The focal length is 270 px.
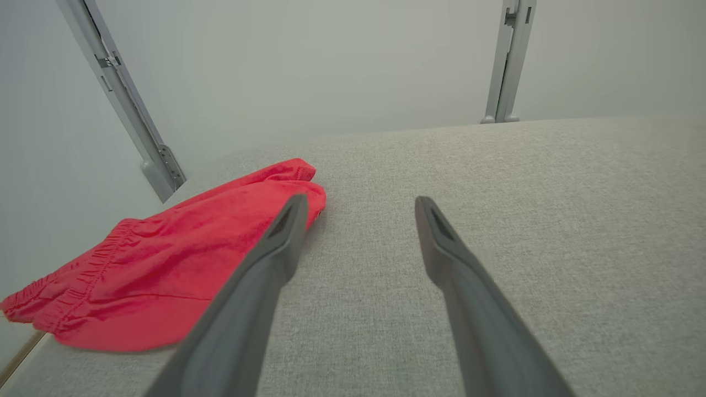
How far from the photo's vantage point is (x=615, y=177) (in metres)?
0.26

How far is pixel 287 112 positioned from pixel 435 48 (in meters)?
0.42

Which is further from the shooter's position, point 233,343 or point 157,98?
point 157,98

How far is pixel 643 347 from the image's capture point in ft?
0.47

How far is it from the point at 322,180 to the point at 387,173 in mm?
74

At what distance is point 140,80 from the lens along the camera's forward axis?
2.320 ft

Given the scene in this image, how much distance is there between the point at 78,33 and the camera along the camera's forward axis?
0.54 metres

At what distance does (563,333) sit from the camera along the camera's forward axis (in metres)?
0.15

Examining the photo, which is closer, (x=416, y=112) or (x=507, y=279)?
(x=507, y=279)

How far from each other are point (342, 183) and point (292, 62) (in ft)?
1.70

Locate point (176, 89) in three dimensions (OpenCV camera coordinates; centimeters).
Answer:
(-48.2, -27.6, 72.1)

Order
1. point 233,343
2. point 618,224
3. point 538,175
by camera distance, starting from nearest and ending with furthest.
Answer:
point 233,343 < point 618,224 < point 538,175

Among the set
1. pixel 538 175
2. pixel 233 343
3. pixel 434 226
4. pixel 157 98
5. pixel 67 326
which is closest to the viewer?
pixel 233 343

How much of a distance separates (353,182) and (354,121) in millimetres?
505

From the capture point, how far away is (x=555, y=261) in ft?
0.63

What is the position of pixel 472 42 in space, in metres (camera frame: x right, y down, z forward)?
(0.293, -0.360, 0.650)

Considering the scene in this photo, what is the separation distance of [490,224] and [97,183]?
29.58 inches

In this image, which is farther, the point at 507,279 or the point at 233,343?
the point at 507,279

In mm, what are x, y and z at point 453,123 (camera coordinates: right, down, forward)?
(285, -189, 766)

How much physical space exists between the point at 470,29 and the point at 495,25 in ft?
0.19

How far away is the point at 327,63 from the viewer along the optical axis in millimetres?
682

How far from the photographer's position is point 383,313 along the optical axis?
17.7cm

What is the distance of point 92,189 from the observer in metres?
0.55
